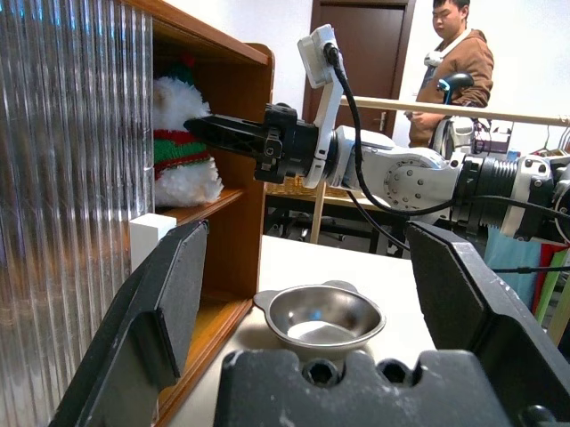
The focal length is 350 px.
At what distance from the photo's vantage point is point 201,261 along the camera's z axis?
0.10 metres

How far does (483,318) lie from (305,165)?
224 millimetres

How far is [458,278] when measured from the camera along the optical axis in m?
0.08

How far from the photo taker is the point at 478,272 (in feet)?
0.24

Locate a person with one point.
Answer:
(453,61)

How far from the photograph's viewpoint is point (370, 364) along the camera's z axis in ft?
0.20

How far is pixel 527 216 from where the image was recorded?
0.788ft

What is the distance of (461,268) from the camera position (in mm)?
76

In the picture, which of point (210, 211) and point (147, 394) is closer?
point (147, 394)

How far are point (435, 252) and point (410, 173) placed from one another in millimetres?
204

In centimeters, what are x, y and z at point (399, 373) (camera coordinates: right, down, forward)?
(1.9, 2.7, 6.0)

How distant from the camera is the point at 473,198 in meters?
0.26

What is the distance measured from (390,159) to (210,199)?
0.474ft

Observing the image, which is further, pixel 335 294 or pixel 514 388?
pixel 335 294

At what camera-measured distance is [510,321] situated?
0.06 metres

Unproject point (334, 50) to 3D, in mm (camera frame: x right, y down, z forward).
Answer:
(32, -111, 234)

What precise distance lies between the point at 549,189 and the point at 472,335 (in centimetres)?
22.0
